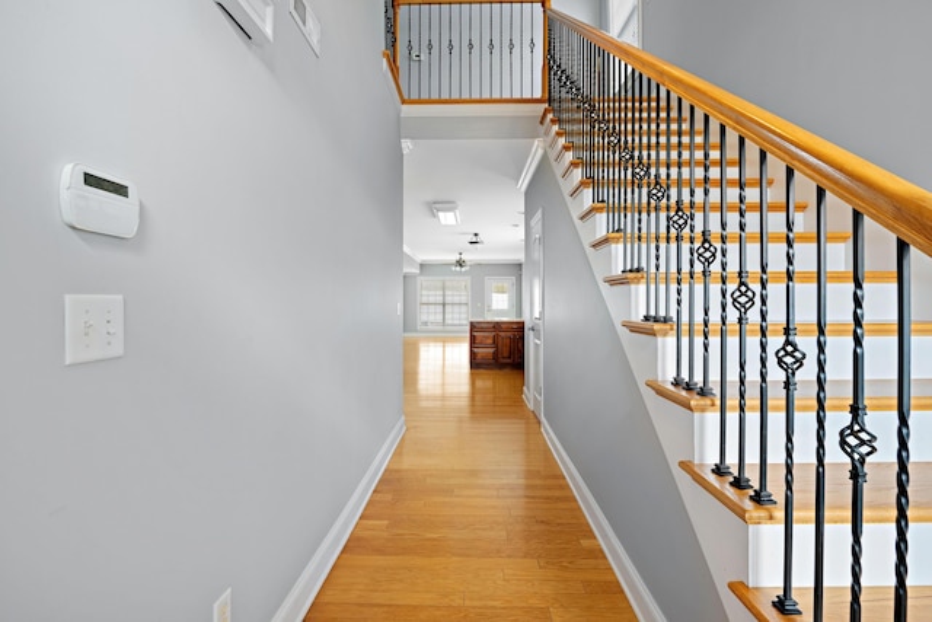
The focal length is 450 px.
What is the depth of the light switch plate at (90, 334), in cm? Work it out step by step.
Endpoints: (92, 294), (92, 361)
Physical size ≈ 11.6 cm
Size in pixels = 361 - 294 = 67 px
Depth = focal length · physical size / size in pixels = 450 · 11.6 / 67 = 77.9 cm
